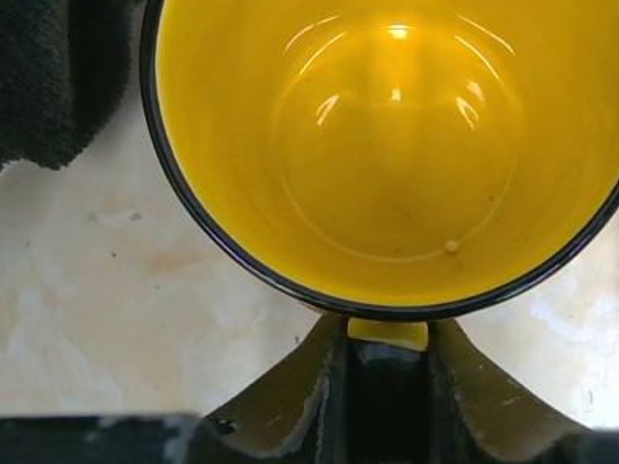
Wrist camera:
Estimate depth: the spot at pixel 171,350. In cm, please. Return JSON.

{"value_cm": 20.1}

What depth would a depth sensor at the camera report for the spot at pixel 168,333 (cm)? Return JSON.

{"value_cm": 20.1}

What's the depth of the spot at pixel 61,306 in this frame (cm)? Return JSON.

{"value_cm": 20.6}

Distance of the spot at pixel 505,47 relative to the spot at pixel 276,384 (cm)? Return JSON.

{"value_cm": 10.6}

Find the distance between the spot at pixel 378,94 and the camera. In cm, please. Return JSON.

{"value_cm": 17.4}

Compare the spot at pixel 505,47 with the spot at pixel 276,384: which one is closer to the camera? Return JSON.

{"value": "spot at pixel 276,384"}

